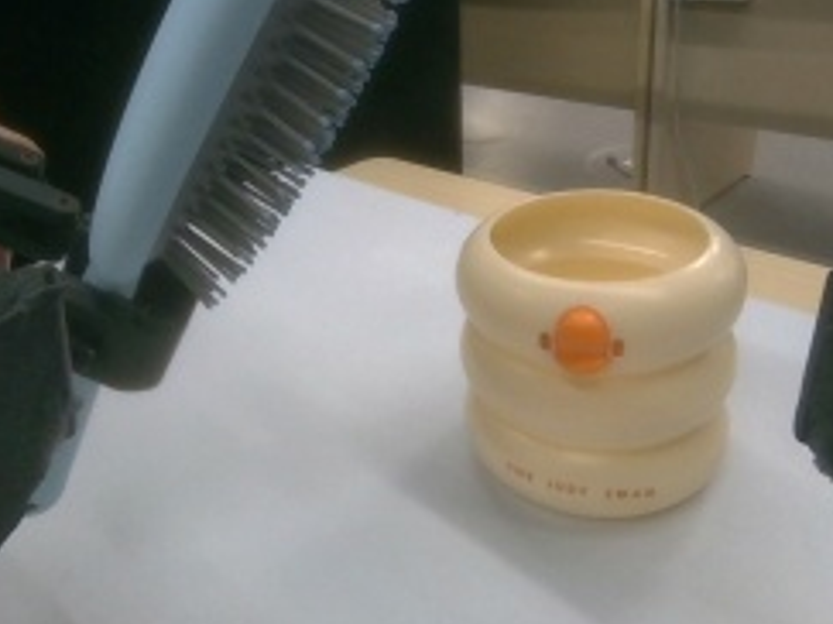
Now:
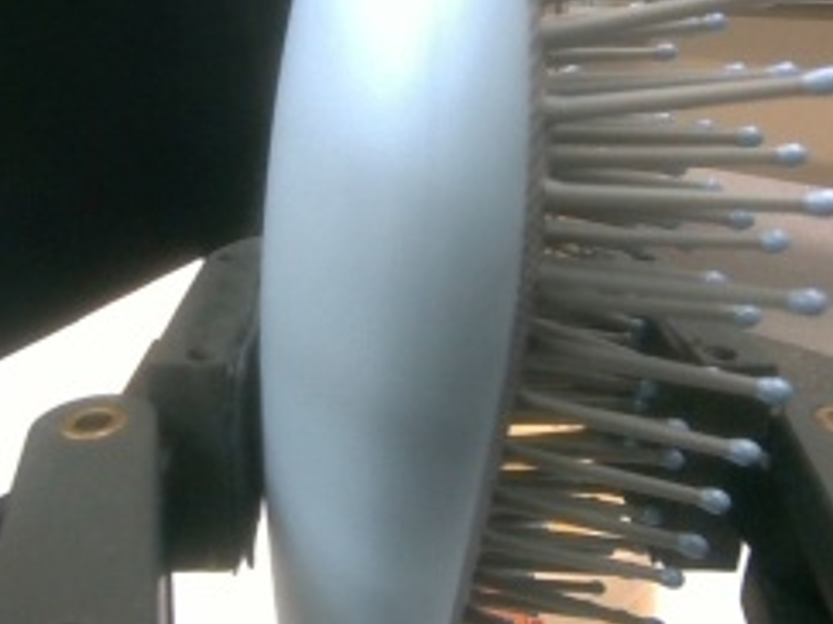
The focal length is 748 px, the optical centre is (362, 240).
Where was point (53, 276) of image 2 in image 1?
hidden
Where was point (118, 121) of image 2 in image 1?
hidden
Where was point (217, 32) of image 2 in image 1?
out of view
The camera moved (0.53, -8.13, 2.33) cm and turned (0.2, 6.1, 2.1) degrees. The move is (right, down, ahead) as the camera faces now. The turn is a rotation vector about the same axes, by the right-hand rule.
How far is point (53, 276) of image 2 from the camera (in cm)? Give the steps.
In image 1: hidden, so can't triangulate
Depth by eye ~ 139.1 cm
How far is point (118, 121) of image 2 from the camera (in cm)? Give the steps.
In image 1: hidden, so can't triangulate
Depth by eye ~ 141.9 cm
